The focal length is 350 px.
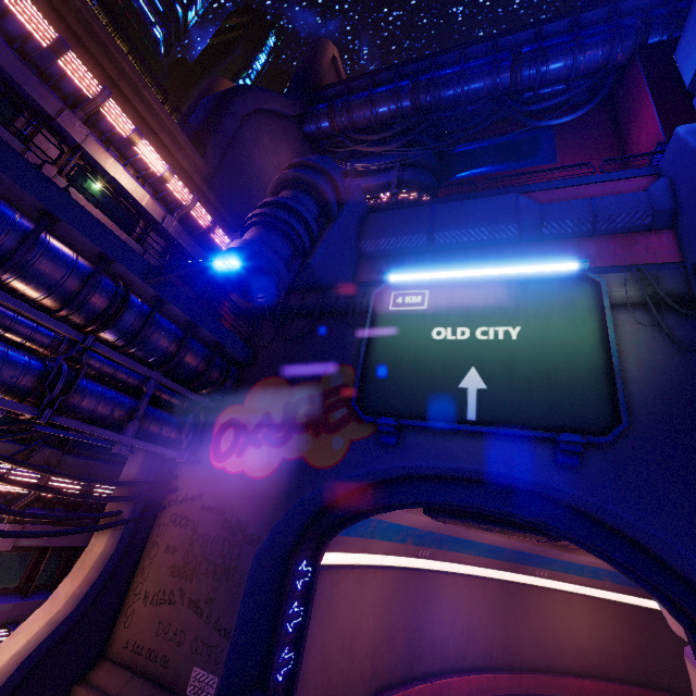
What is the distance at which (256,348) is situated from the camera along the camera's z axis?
15.5 metres

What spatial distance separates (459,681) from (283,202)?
111ft

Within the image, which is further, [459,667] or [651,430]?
[459,667]

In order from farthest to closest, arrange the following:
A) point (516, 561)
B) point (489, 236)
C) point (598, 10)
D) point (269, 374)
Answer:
point (516, 561) → point (598, 10) → point (489, 236) → point (269, 374)

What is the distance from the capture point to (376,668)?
67.7 ft

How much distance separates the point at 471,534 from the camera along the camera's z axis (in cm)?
2669

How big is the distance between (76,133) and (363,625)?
27.4m

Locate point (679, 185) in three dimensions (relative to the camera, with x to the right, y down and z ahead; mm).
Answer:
(12913, -6340, 13570)

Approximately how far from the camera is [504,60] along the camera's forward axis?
27.6 m

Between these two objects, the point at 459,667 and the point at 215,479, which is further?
the point at 459,667

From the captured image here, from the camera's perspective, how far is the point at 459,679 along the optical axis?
25.4m

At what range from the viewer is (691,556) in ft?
26.4

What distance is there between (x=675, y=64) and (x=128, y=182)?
34060 mm

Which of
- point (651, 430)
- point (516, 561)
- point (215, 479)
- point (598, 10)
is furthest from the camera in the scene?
point (516, 561)

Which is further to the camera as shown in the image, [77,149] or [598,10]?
[598,10]

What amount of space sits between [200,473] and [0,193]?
10284 millimetres

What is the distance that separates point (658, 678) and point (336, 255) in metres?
49.0

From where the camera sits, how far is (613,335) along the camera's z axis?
10.1 metres

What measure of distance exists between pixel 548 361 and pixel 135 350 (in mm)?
12885

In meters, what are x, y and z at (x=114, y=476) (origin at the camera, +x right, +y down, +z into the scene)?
(-9.91, 5.47, 14.78)

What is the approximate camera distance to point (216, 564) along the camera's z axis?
1155 cm

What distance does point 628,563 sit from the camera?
1018cm

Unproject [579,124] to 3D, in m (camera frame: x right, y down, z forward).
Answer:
(19.77, -19.12, 29.77)
